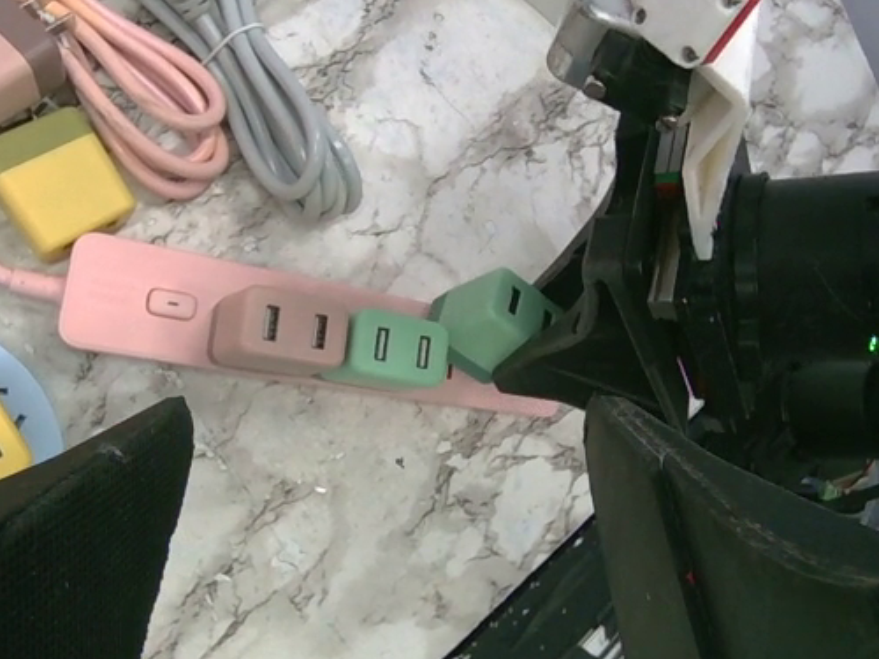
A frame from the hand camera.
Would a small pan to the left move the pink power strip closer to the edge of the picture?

No

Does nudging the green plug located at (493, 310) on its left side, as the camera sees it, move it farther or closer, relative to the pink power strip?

Farther

